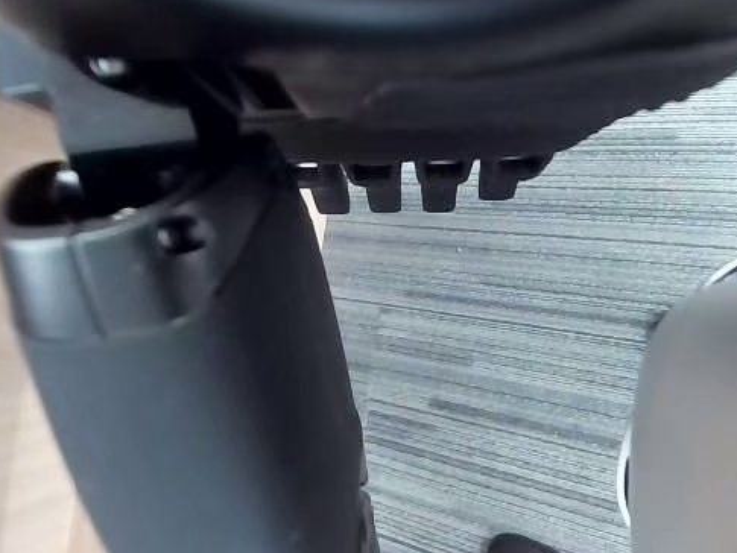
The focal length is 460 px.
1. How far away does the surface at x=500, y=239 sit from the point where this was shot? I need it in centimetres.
About 61.6 centimetres.
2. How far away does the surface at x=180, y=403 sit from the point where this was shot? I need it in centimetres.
About 5.5 centimetres.
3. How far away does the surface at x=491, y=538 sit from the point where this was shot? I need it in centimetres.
About 58.9 centimetres.
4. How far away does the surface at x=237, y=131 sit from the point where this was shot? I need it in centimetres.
About 6.3 centimetres.
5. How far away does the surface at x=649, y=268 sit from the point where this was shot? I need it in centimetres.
About 53.4 centimetres.
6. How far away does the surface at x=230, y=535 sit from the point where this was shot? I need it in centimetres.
About 6.2 centimetres.
